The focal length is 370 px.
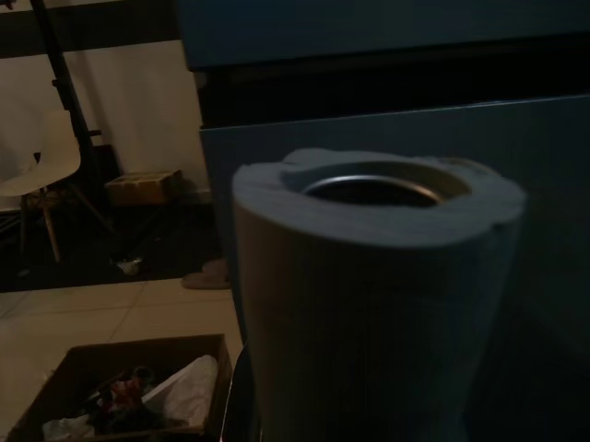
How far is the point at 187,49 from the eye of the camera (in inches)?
10.90

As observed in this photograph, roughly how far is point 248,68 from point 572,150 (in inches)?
10.71

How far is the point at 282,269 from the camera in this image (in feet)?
0.28

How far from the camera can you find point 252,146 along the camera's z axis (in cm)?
30.4

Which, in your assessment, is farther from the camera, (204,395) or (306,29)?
(204,395)

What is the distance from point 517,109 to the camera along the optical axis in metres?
0.29

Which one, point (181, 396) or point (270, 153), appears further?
point (181, 396)

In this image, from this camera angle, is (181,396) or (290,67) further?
(181,396)

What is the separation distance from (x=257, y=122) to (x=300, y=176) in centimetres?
22.5

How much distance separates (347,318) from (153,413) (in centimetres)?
103.0

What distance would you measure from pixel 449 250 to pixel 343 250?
0.91 inches

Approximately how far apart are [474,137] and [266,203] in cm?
28.1

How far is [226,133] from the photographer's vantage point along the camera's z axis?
0.30 m

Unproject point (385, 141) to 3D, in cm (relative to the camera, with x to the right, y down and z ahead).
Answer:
(7.5, -6.0, 30.2)

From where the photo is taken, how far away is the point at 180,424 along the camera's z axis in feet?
2.93

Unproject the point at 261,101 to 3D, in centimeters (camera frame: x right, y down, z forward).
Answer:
(-2.6, -9.1, 30.0)

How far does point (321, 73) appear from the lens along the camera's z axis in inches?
11.43

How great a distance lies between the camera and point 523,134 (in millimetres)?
301

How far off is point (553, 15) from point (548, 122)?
0.08 metres

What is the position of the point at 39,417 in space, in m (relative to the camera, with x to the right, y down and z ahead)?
(-0.592, 0.471, 0.874)

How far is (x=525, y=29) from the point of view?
27.0 centimetres
